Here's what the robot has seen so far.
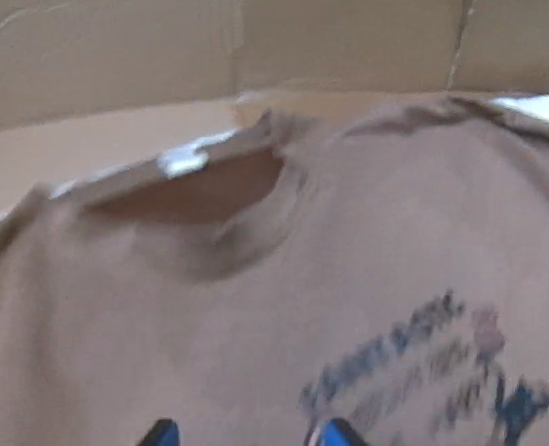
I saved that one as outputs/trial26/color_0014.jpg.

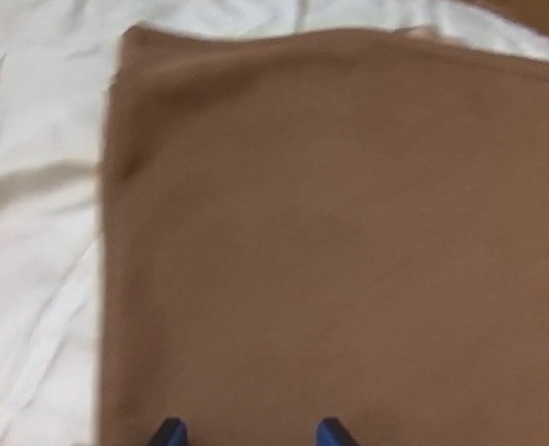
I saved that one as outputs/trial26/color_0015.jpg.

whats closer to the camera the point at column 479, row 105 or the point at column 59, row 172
The point at column 59, row 172.
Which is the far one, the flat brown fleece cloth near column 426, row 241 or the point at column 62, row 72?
The point at column 62, row 72.
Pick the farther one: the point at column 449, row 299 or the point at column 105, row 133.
The point at column 105, row 133.
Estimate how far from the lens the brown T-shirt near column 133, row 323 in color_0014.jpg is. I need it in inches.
9.5 inches.
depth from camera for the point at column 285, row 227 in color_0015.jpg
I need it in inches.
8.7 inches.
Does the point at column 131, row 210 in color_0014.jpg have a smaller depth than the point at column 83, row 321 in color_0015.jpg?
Nope.
